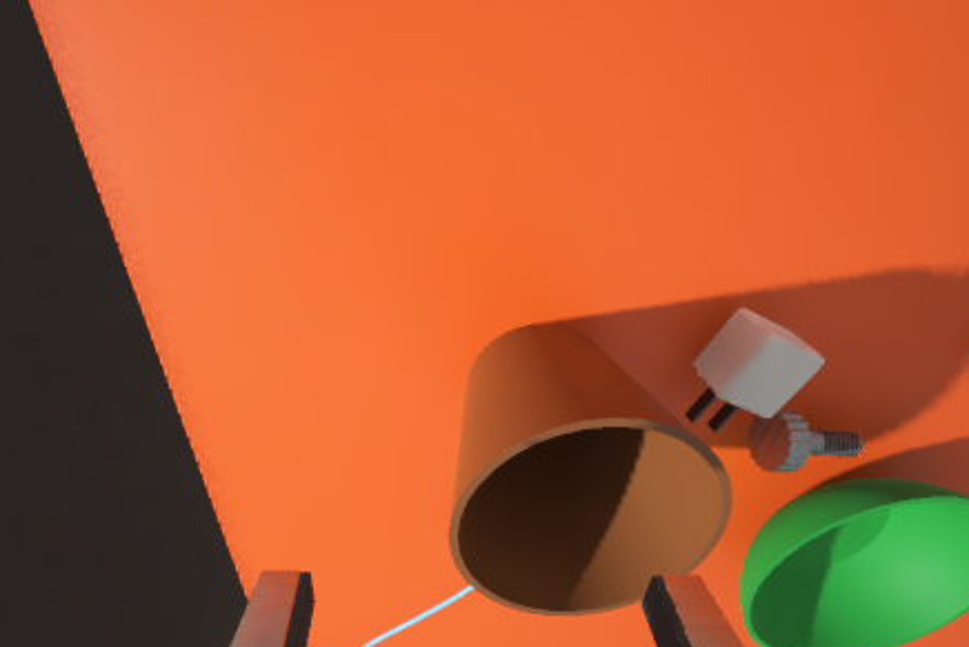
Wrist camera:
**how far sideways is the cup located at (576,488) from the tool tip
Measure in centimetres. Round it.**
right by 5 cm

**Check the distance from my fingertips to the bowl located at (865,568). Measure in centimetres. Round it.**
about 30 cm

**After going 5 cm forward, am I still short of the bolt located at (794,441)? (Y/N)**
Y

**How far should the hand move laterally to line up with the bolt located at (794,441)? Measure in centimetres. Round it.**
right by 15 cm

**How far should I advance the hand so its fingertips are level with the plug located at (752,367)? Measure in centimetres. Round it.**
about 10 cm

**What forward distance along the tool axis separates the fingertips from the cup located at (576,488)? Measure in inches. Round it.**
about 4 in

